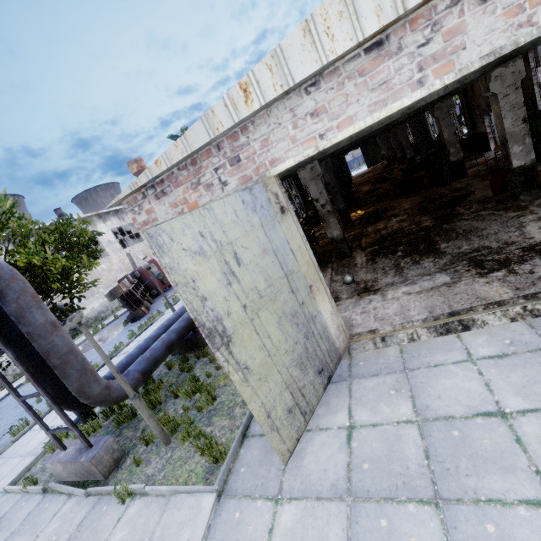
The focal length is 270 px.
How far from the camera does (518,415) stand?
335 cm

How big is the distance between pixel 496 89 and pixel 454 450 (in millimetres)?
9628

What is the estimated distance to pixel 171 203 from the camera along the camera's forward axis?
582 centimetres

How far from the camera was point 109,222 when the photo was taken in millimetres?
30562

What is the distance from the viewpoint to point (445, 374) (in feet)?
14.1

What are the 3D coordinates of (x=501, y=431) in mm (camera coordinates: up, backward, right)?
(-1950, -3275, 2799)

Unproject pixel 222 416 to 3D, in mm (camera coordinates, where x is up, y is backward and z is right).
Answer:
(-3133, -5812, -1026)

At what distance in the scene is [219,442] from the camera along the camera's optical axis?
5.18 meters

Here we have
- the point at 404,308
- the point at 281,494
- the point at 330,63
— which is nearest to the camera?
the point at 281,494

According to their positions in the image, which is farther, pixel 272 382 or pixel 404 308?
pixel 404 308

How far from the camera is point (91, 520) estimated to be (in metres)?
4.87

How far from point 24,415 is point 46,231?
30.6ft

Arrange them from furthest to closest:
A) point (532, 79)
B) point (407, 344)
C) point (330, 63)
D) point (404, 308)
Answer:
point (532, 79)
point (404, 308)
point (407, 344)
point (330, 63)

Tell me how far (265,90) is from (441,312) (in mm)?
5288

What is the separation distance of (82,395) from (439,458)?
22.2 ft

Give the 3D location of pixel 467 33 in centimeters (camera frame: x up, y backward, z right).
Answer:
(318, -363, 265)

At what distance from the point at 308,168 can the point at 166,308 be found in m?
13.0

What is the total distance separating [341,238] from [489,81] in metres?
6.12

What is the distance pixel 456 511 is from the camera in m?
2.82

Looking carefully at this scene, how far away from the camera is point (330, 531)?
315 centimetres

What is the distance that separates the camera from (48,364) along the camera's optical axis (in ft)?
20.7

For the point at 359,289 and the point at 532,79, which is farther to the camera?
the point at 532,79

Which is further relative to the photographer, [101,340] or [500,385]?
[101,340]
